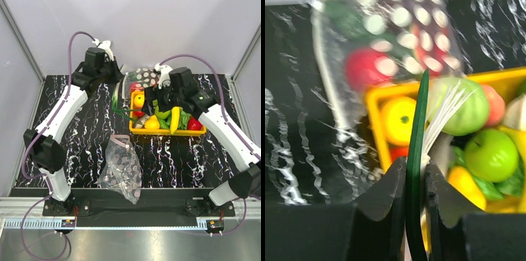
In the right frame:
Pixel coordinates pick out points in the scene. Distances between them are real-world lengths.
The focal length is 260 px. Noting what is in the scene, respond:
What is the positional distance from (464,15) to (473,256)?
591 mm

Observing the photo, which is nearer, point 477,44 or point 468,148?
point 468,148

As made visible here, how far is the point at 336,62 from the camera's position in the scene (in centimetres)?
40.6

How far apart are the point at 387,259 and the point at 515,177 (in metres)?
0.391

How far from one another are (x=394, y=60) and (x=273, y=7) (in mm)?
227

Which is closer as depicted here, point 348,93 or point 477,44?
point 348,93

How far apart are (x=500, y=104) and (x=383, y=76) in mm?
210

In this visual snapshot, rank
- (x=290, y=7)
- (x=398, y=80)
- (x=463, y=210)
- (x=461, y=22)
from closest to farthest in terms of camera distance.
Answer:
(x=463, y=210) < (x=398, y=80) < (x=290, y=7) < (x=461, y=22)

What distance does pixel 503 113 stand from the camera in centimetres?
43.9

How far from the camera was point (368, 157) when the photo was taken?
43.3 cm

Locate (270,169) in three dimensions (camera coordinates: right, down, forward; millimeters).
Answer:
(-182, 57, 394)

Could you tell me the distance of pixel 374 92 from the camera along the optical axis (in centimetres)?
38.9

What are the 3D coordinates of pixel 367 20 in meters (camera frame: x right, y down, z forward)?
(-0.042, -0.170, 0.403)

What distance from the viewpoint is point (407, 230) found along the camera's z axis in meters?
0.111

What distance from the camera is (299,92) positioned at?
0.426 metres

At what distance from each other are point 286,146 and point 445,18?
0.339m

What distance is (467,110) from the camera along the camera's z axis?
13.49 inches

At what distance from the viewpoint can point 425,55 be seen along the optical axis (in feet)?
1.362

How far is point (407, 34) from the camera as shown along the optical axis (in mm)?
401

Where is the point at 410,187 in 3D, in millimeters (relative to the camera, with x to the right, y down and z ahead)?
(7, 26, 116)

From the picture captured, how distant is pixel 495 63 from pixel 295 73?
1.299 ft

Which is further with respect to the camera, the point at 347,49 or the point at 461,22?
the point at 461,22

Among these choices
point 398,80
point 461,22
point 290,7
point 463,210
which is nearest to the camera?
point 463,210
